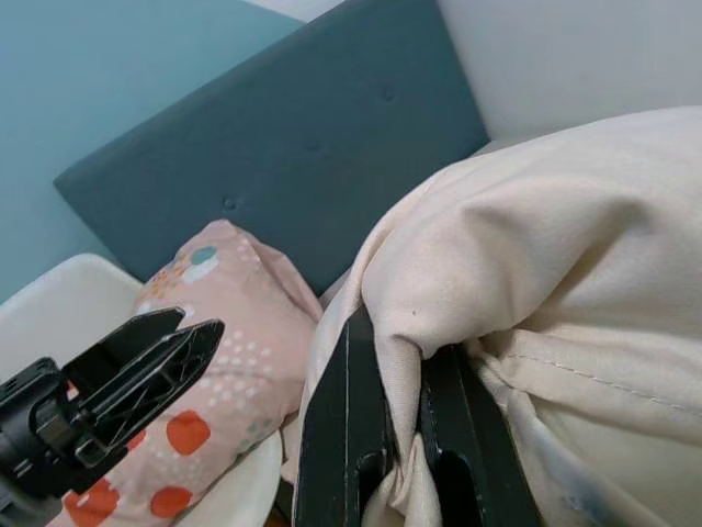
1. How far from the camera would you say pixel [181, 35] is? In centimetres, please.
Roughly 85.8 centimetres from the viewpoint.
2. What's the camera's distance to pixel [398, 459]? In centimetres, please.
It's roughly 6.6 centimetres from the lens.
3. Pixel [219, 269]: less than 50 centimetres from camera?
no
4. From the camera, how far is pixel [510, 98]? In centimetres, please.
That's 93.1 centimetres.
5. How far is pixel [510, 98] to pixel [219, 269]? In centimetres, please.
Somewhere around 68.5 centimetres.
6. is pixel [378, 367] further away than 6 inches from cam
no
